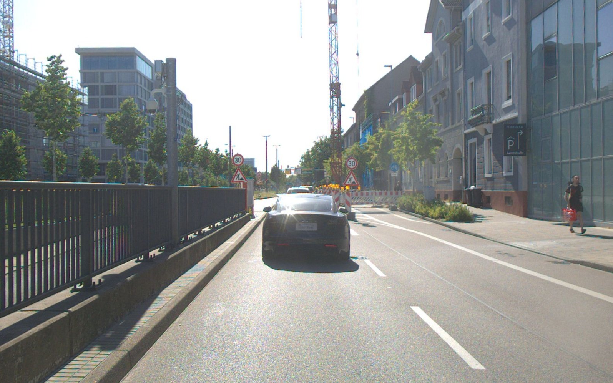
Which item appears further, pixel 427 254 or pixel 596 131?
pixel 596 131

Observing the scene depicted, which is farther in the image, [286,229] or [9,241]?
[286,229]

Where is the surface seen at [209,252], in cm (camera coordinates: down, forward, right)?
(122, 1308, -204)

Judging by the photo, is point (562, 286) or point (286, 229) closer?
point (562, 286)

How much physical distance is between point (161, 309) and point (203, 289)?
2.17 m

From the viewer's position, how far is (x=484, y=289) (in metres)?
10.1

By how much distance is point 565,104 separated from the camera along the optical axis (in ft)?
86.2

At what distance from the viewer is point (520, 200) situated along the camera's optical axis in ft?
102

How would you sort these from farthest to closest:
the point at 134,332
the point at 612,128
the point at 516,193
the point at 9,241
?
the point at 516,193, the point at 612,128, the point at 134,332, the point at 9,241

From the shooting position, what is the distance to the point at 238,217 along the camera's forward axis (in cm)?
2247

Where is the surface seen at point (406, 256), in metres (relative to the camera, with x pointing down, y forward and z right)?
(1.51, 15.09, 2.43)

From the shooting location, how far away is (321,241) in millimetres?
12876

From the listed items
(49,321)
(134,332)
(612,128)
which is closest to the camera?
(49,321)

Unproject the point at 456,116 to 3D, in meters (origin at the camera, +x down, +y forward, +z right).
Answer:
(-5.03, 43.97, 10.60)

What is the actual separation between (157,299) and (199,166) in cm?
5629

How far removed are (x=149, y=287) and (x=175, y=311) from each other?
2.29 ft

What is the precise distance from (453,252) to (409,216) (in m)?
17.2

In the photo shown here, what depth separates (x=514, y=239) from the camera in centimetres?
2009

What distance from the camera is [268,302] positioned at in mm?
8599

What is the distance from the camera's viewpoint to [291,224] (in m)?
12.9

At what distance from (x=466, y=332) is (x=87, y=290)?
13.2 ft

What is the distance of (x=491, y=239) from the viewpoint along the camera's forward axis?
20914 millimetres

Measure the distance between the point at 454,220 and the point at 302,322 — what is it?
2220 centimetres
